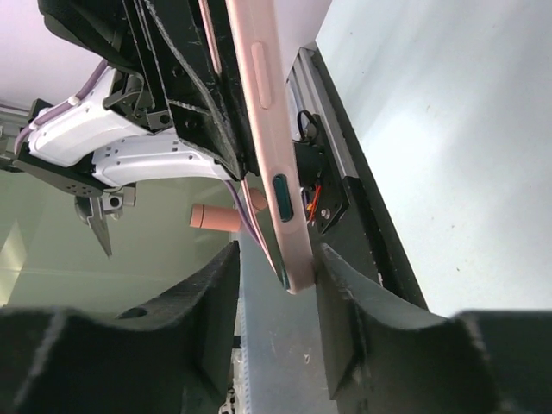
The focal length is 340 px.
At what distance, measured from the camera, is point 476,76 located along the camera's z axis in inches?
10.72

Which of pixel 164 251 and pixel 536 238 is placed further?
pixel 164 251

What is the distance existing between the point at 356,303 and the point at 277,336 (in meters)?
0.533

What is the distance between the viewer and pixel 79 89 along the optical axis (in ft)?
2.255

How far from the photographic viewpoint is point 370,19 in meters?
0.444

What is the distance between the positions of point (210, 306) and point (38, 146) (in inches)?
16.95

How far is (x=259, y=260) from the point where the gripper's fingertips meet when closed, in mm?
599

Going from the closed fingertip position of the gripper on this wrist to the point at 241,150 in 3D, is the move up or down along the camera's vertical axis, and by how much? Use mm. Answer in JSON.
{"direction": "up", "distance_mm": 43}

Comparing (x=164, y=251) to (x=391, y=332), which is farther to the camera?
(x=164, y=251)

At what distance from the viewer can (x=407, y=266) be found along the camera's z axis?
12.66 inches

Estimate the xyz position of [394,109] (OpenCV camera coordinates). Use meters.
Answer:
(0.126, -0.109, 0.367)

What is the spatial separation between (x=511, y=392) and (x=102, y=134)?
42.2 cm

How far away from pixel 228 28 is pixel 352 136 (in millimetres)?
331

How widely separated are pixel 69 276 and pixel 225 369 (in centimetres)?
141.9

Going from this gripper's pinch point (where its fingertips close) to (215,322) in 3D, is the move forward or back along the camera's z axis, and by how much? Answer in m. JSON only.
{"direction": "back", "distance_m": 0.062}

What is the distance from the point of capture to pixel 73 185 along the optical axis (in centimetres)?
46.4

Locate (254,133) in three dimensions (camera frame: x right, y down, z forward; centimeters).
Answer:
(-0.8, -2.3, 10.2)

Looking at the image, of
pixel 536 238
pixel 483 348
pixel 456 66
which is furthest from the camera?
pixel 456 66

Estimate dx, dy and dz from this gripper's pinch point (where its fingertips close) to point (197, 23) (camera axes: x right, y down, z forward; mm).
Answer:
(-39, -107, 13)

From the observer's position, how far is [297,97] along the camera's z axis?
2.154 ft

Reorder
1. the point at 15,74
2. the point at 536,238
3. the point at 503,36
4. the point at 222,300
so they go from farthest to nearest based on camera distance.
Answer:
the point at 15,74 → the point at 503,36 → the point at 536,238 → the point at 222,300

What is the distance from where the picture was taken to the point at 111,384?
42mm

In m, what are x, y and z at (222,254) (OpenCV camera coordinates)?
(-0.021, 0.017, 0.124)

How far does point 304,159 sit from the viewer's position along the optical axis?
0.471 m

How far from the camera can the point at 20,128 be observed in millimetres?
724

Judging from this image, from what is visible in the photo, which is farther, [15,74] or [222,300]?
[15,74]

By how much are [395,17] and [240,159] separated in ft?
1.147
